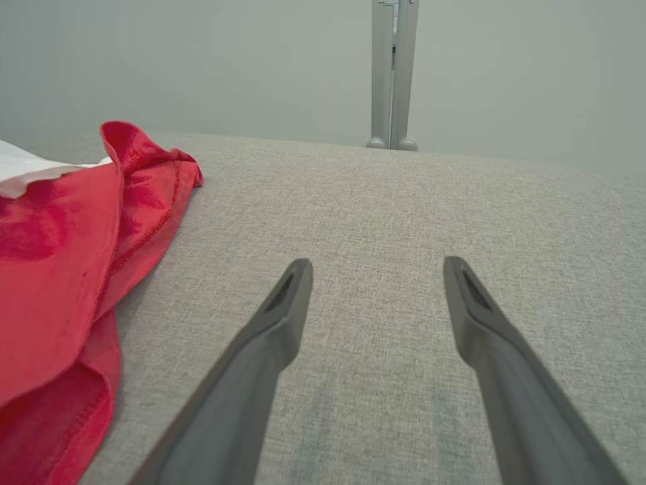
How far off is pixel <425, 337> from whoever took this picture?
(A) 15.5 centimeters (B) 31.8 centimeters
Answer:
(A) 15.5 centimeters
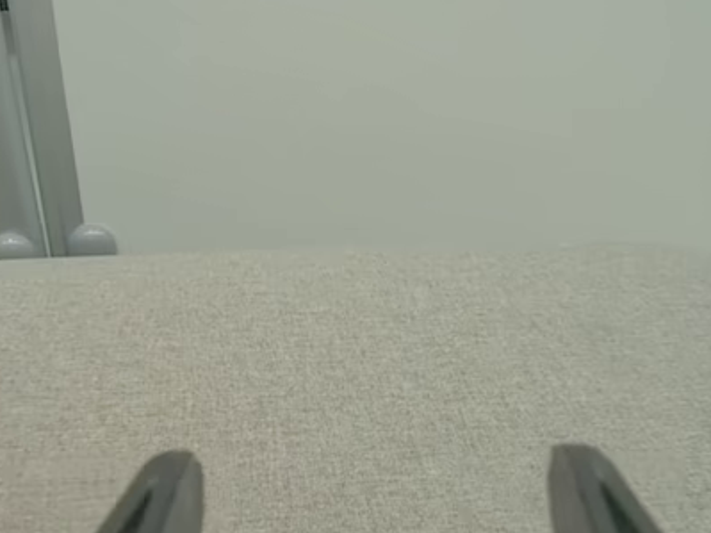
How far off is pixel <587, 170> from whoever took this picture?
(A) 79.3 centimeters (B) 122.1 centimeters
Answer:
(A) 79.3 centimeters
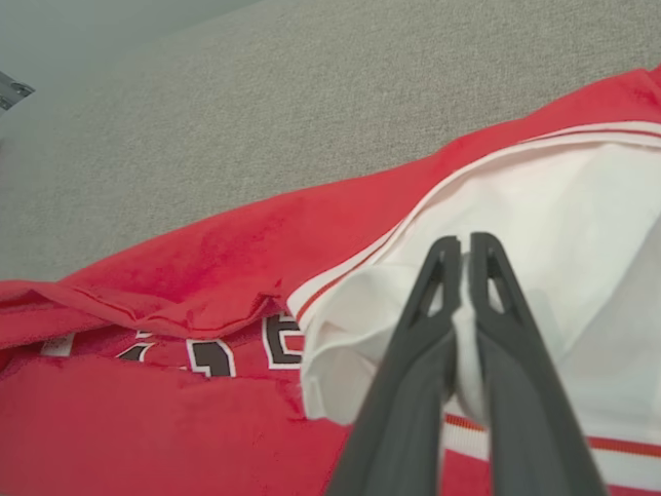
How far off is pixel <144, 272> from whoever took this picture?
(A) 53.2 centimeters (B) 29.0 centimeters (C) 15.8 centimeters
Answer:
(B) 29.0 centimeters
